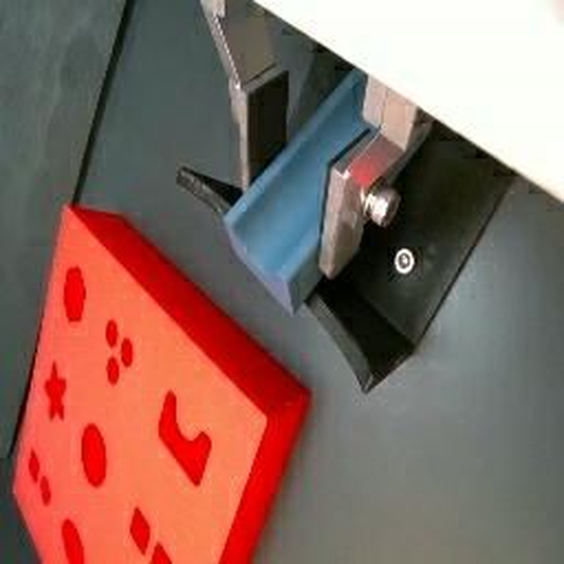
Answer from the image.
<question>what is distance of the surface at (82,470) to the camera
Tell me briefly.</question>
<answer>The surface at (82,470) appears at a camera distance of 26.8 centimetres.</answer>
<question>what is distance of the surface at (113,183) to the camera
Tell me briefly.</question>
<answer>The surface at (113,183) appears at a camera distance of 33.2 centimetres.</answer>
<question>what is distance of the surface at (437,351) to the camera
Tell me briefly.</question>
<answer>The surface at (437,351) appears at a camera distance of 17.6 centimetres.</answer>
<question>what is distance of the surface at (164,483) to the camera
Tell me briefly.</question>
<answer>The surface at (164,483) appears at a camera distance of 21.5 centimetres.</answer>
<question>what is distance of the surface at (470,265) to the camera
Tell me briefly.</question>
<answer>The surface at (470,265) appears at a camera distance of 16.8 centimetres.</answer>
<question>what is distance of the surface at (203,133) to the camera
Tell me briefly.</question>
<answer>The surface at (203,133) appears at a camera distance of 26.6 centimetres.</answer>
